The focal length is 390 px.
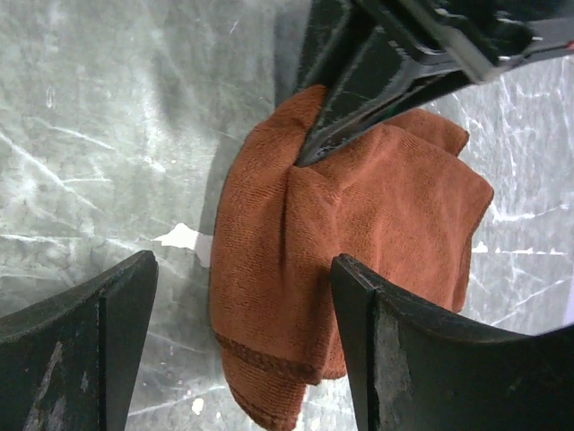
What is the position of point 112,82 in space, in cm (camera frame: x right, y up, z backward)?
(-7.0, 5.3, -14.9)

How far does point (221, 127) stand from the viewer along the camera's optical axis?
183 mm

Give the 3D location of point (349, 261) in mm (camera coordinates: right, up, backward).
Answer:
(20, -15, -130)

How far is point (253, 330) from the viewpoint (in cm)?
16.1

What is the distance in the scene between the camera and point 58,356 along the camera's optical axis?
73 millimetres

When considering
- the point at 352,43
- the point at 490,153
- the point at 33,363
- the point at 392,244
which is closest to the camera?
the point at 33,363

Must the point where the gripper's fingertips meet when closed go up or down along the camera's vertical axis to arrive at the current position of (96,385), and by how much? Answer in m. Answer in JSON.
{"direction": "down", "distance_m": 0.023}

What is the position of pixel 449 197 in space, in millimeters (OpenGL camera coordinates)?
(116, 13, -288)

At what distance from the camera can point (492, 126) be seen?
0.360m

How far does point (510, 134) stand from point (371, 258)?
0.815 ft

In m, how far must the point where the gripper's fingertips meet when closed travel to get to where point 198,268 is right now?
0.044

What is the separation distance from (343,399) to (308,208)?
16.2 cm

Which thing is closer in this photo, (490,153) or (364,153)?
(364,153)

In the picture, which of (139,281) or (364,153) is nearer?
(139,281)

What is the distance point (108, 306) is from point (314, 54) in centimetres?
12.3

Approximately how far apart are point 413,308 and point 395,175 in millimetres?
167

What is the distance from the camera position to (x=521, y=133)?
40.1cm

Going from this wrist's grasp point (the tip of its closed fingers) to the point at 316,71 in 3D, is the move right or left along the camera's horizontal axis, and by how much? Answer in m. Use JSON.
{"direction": "right", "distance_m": 0.029}

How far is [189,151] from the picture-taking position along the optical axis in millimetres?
174

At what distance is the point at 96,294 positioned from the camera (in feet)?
0.309

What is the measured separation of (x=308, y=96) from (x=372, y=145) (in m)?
0.059

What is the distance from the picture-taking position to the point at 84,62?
142 millimetres

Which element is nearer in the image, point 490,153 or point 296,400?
point 296,400

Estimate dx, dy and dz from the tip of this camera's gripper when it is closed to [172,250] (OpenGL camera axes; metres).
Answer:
(-0.035, 0.002, -0.025)

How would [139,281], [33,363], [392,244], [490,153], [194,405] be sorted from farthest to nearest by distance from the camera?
[490,153]
[392,244]
[194,405]
[139,281]
[33,363]

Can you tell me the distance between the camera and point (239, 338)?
16.1 cm

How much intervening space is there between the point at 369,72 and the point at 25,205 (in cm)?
13.3
